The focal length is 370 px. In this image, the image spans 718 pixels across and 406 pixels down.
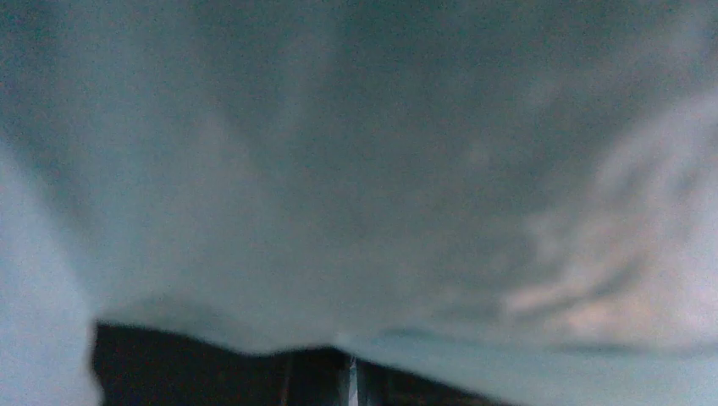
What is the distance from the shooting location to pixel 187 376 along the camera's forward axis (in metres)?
0.030

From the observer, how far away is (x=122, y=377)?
0.099ft

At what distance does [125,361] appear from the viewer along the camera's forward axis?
3.1 cm

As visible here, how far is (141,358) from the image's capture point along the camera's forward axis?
0.031 m
